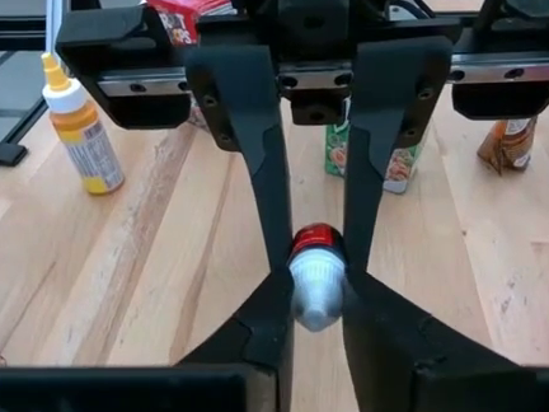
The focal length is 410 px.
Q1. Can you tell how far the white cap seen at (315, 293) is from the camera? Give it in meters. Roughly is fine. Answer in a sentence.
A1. Along the camera's viewing axis, the white cap seen at (315, 293) is 0.10 meters out.

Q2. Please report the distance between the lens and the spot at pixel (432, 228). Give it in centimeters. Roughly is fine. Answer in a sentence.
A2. The spot at pixel (432, 228) has a depth from the camera of 31 centimeters.

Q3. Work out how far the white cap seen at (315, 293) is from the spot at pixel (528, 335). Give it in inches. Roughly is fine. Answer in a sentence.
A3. Measured point to point, the white cap seen at (315, 293) and the spot at pixel (528, 335) are 9 inches apart.

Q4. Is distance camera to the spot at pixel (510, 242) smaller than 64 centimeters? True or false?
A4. True

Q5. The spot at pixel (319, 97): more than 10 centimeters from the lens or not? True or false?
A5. True

